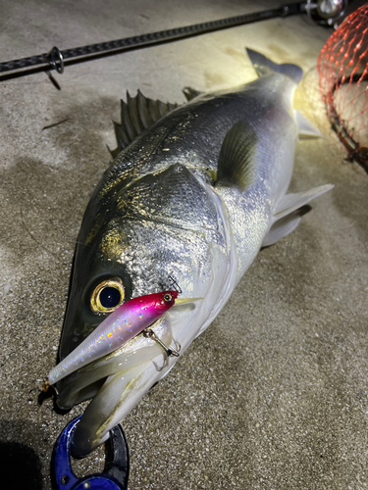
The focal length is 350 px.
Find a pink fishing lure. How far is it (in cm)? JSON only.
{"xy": [115, 331], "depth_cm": 21.7}
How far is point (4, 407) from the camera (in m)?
0.27
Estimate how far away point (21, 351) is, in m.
0.29
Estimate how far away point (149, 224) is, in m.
0.27
